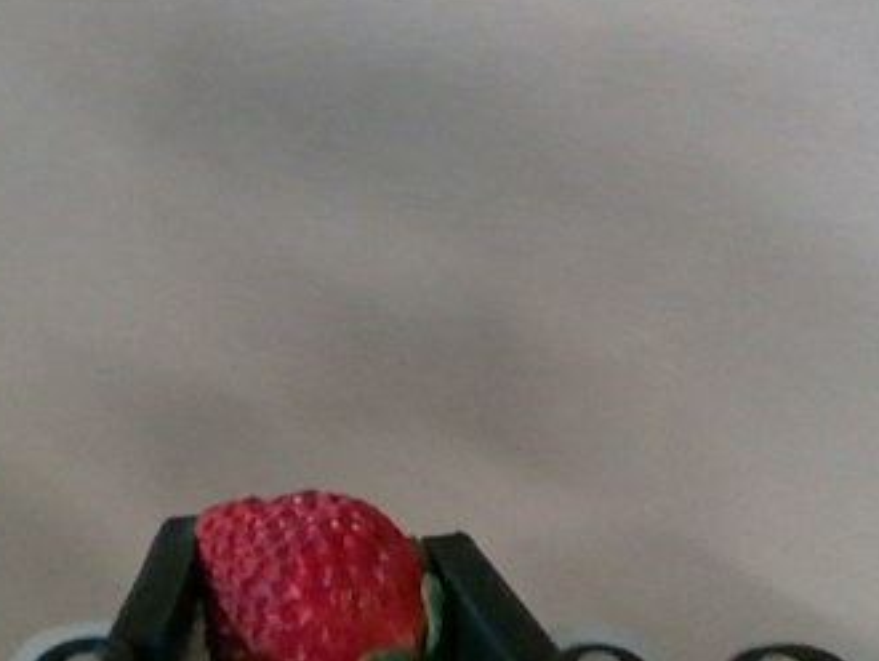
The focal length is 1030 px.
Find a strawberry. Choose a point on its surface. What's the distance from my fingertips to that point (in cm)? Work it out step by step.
Where the fingertips would meet: at (327, 574), depth ≈ 16.4 cm
Strawberry: at (320, 593), depth ≈ 13.0 cm
Ahead = object depth - fingertip depth = 13.0 - 16.4 = -3.4 cm
Right of the fingertips ≈ 0.1 cm
Down from the fingertips ≈ -1.0 cm
Distance = sqrt(ahead^2 + right^2 + down^2) = sqrt((-3.4)^2 + 0.1^2 + (-1.0)^2) = 3.5 cm
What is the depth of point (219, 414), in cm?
24.2
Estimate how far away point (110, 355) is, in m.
0.253
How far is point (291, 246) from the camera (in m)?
0.234
